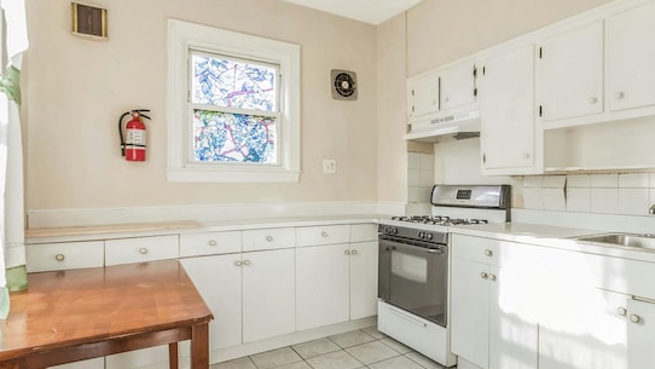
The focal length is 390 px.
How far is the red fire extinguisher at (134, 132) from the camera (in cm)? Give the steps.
Endpoints: (135, 109), (132, 161)
Real size ~ 35.3 cm
Size in the image = sqrt((135 - 132)**2 + (161 - 109)**2) = 52 px
Distance = focal length * real size / size in the image = 390 * 35.3 / 52 = 264.7 cm
